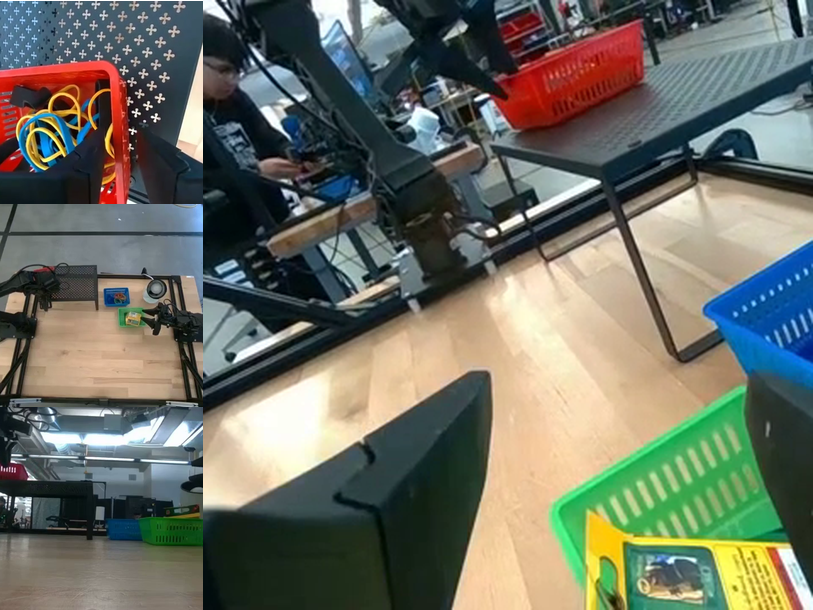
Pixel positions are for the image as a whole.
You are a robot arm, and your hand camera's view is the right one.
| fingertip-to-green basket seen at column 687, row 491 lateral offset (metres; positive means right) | 0.04 |
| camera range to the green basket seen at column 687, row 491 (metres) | 0.26 |
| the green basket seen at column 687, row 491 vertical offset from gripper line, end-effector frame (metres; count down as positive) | 0.12 |
